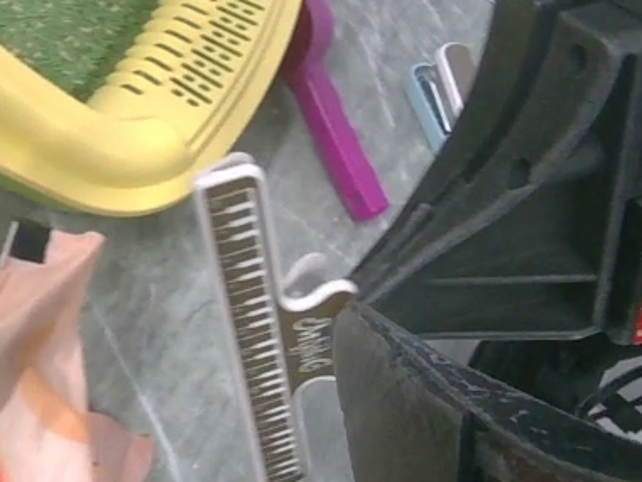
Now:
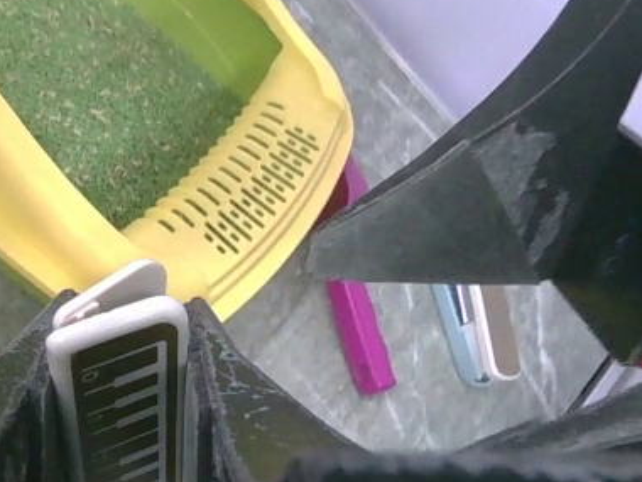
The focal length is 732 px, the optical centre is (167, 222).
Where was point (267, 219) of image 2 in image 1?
[234, 61]
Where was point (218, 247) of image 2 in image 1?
[189, 101]
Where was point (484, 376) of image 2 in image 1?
hidden
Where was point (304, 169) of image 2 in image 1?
[263, 3]
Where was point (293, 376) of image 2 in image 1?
[287, 217]
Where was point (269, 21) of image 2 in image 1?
out of view
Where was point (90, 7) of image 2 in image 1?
out of view
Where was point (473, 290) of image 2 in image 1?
[453, 97]
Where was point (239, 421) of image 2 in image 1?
on the gripper
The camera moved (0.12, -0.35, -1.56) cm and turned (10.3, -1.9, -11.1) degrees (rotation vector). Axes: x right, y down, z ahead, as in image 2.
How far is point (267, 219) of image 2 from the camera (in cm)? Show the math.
Same point in image 1: (234, 61)
Lens distortion: small
With the camera's turn undone = (234, 61) rotated by (-10.3, 1.9, 11.1) degrees = (274, 212)
Disparity in x = 274 − 267 = 7 px, too small to triangulate
Depth ≈ 43.0 cm
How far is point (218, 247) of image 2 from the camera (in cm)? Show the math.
Same point in image 1: (189, 101)
Lens distortion: small
With the camera's turn undone = (189, 101) rotated by (-10.3, 1.9, 11.1) degrees = (223, 242)
Disparity in x = 223 − 218 = 5 px, too small to triangulate
Depth ≈ 40.8 cm
